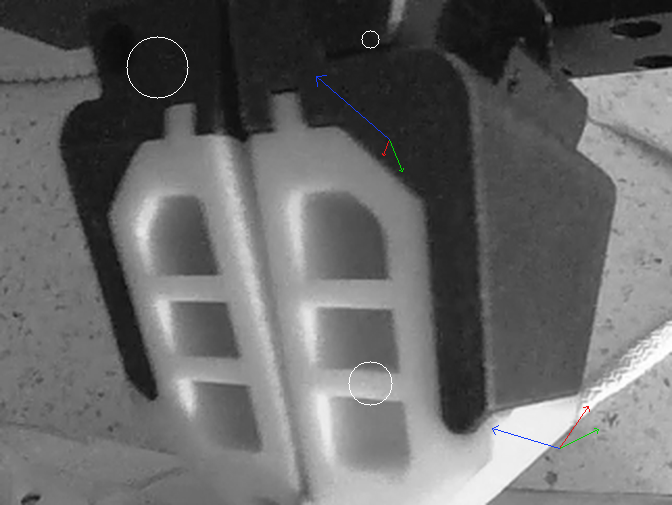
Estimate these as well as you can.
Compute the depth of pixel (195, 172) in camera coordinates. about 0.092m
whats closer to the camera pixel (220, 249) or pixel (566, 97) pixel (220, 249)
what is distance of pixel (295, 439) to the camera about 0.097m
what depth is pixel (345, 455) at about 0.094m
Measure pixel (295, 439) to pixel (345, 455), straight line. about 0.007m
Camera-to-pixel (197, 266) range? about 0.103m
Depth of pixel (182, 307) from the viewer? about 0.102m
